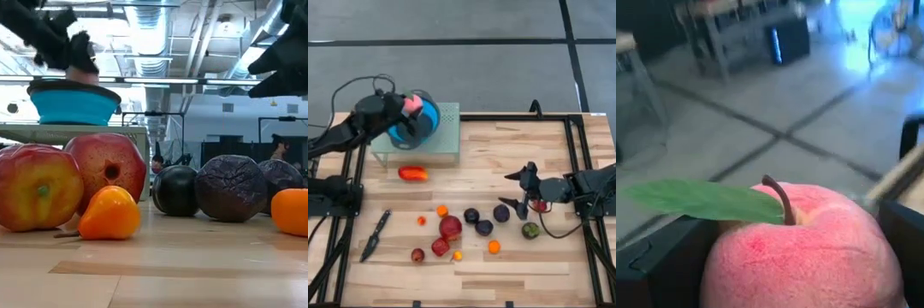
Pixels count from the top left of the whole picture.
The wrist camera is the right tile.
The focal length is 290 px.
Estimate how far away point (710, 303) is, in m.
0.079
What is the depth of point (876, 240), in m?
0.084
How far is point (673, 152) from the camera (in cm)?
243.3
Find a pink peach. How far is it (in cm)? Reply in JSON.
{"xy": [802, 259], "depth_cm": 7.4}
